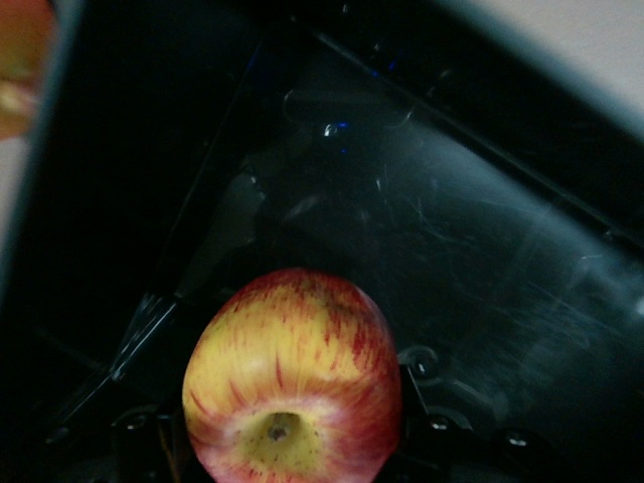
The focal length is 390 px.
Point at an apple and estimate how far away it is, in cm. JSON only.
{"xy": [292, 381], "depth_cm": 10.6}
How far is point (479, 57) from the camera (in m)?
0.113
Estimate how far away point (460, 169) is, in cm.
17.4
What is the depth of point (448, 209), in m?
0.181
